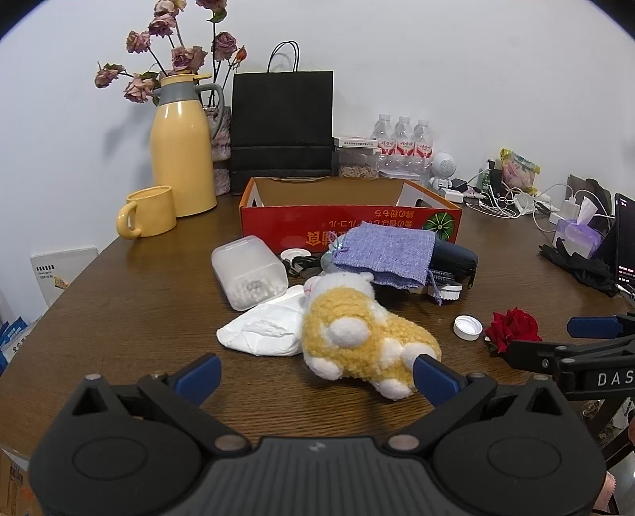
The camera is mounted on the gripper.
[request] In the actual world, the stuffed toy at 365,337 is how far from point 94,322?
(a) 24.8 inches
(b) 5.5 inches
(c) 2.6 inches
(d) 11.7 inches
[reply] d
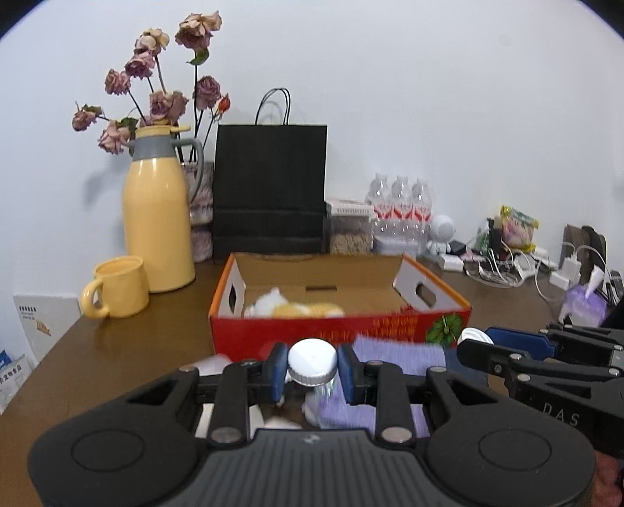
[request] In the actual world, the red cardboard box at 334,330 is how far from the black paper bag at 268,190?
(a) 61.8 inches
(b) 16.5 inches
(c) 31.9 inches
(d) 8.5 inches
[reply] b
